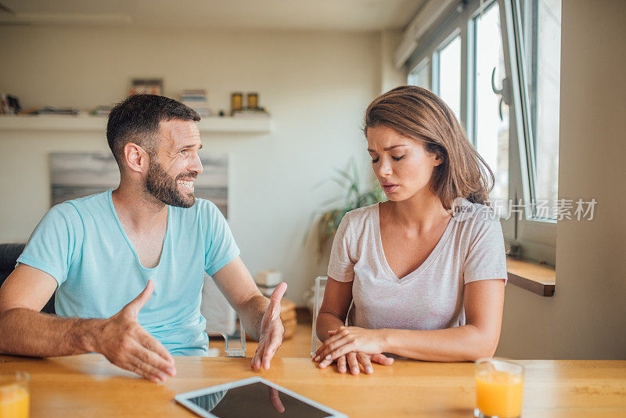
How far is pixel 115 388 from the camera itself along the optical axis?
931 mm

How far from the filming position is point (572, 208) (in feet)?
5.18

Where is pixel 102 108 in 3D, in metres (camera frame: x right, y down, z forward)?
(-1.89, -0.90, 4.42)

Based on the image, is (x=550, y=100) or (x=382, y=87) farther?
(x=382, y=87)

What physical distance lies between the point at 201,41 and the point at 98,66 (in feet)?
3.19

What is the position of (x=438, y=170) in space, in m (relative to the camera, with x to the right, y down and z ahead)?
(0.39, -0.12, 1.52)

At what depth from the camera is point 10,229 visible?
14.9ft

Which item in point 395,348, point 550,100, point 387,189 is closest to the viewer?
point 395,348

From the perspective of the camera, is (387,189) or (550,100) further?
(550,100)

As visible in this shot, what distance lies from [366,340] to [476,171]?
0.69m

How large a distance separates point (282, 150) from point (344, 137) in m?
0.59

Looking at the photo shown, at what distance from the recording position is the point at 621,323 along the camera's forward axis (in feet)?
4.55

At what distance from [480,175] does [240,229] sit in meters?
3.34

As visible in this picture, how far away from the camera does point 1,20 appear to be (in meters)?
4.28

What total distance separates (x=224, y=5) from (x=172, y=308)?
3.07 m

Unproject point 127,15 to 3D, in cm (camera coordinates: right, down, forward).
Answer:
(-156, -163, 415)

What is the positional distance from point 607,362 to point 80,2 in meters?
4.20

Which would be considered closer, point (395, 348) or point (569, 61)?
point (395, 348)

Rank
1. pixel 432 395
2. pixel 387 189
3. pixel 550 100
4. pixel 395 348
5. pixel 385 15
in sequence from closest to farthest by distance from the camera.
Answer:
pixel 432 395
pixel 395 348
pixel 387 189
pixel 550 100
pixel 385 15

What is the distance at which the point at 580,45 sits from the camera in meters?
1.54

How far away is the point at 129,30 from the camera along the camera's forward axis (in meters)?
4.50

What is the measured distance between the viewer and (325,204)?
15.2ft

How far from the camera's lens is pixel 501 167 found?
268 centimetres
